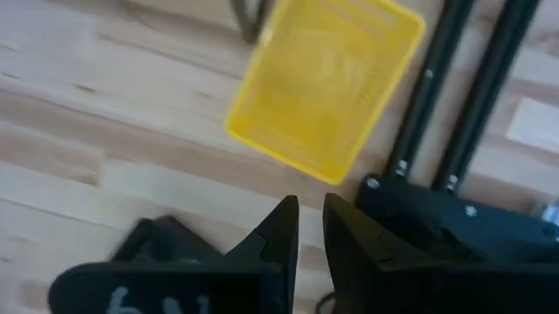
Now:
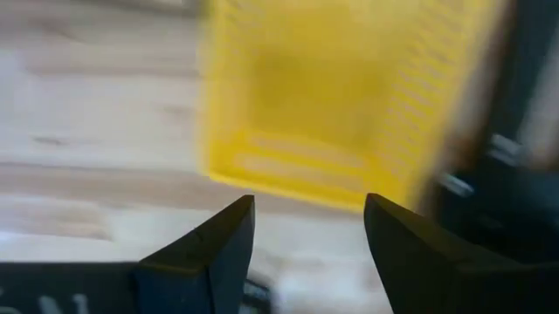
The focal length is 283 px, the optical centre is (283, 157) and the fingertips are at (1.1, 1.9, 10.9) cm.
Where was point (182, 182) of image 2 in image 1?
[185, 149]
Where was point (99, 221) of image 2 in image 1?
[95, 167]
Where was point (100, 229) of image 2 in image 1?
[94, 175]
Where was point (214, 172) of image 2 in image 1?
[232, 131]
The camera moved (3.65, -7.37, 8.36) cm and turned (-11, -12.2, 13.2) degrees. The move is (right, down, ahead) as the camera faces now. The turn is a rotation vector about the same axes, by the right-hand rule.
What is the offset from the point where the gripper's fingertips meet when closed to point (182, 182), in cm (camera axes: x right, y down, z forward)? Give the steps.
Match in image 1: (185, 149)
Lens distortion: small
With the camera's turn undone = (185, 149) rotated by (11, 12.2, -13.2) degrees = (242, 111)
Disparity in y = 111 - 182 = -71 px
Pixels from centre = 111 - 157 = -46 px
Depth = (focal length * move down - pixels from centre * move ahead) / disparity = (283 * (-7.37) - (-46) * 8.36) / (-71) = (-2085.71 - (-384.56)) / (-71) = -1701.15 / (-71) = 24.0 cm
Right of the camera ≈ -8.7 cm
Down from the camera ≈ 2.1 cm
Offset = (right, down, depth) - fingertips = (-8.7, 2.1, 24.0) - (1.1, 1.9, 10.9) = (-9.8, 0.2, 13.1) cm
Between the fingers? no
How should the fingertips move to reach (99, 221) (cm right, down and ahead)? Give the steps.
Match in image 1: (95, 167)
Lens distortion: small
With the camera's turn undone = (95, 167) rotated by (11, 12.2, -13.2) degrees = (172, 146)
Disparity in y = 146 - 221 = -75 px
Pixels from centre = 146 - 157 = -11 px
Depth = (focal length * move down - pixels from centre * move ahead) / disparity = (283 * (-7.37) - (-11) * 8.36) / (-75) = (-2085.71 - (-91.96)) / (-75) = -1993.75 / (-75) = 26.6 cm
Right of the camera ≈ -17.6 cm
Down from the camera ≈ 6.1 cm
Offset = (right, down, depth) - fingertips = (-17.6, 6.1, 26.6) - (1.1, 1.9, 10.9) = (-18.7, 4.2, 15.7) cm
Between the fingers? no
